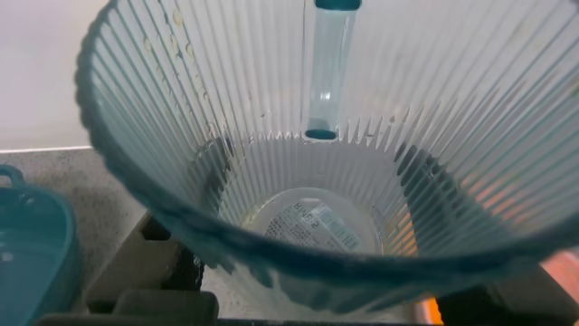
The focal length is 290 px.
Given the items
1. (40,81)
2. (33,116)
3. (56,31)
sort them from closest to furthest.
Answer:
1. (56,31)
2. (40,81)
3. (33,116)

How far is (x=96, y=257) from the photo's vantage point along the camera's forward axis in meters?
0.30

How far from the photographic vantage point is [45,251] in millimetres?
293

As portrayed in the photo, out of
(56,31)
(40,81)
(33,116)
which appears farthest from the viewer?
(33,116)

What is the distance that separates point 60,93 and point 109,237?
169 mm

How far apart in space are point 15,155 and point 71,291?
24.6 cm

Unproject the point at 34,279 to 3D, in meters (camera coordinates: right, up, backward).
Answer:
(-0.246, -0.110, -0.283)

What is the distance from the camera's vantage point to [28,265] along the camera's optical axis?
0.29 metres

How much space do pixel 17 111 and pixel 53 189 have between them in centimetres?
9.7

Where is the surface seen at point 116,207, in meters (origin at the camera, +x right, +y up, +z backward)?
(-0.199, -0.048, -0.339)

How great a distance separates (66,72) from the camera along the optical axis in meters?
0.30

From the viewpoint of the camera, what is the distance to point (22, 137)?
1.208 ft

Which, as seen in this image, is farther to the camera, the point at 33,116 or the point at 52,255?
the point at 33,116

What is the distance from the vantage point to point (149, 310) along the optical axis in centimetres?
6.0

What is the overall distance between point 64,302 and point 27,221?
101mm

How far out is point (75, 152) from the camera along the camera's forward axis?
0.39 metres

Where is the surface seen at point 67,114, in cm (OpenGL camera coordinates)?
(-26.2, 6.1, -34.6)

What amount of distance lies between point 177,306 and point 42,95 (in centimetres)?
37.4

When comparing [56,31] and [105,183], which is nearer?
[56,31]

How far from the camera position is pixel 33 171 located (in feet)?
1.20

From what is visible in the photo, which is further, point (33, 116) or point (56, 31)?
point (33, 116)

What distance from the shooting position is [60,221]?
0.870 feet

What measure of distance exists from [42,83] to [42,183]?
0.12 meters
